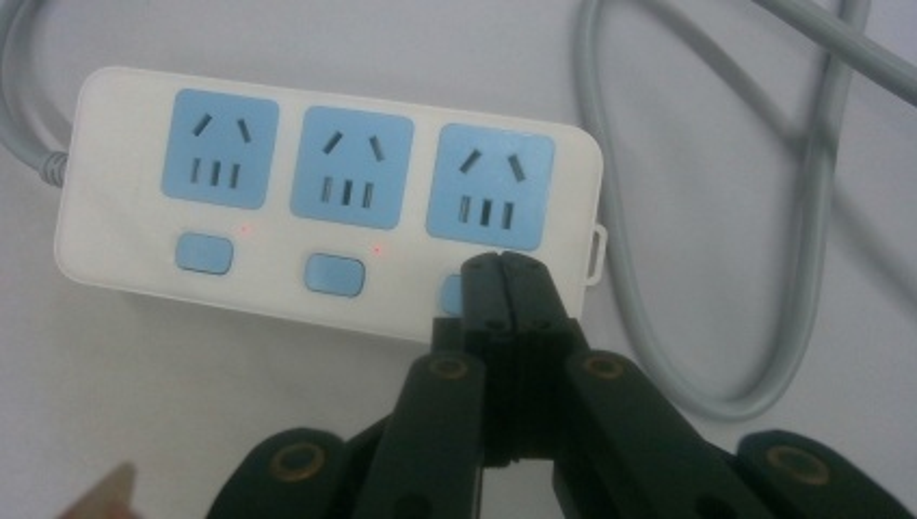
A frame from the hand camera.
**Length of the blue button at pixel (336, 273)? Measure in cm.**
1.8 cm

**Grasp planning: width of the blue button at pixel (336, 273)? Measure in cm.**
1.1 cm

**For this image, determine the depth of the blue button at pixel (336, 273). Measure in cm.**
14.1 cm

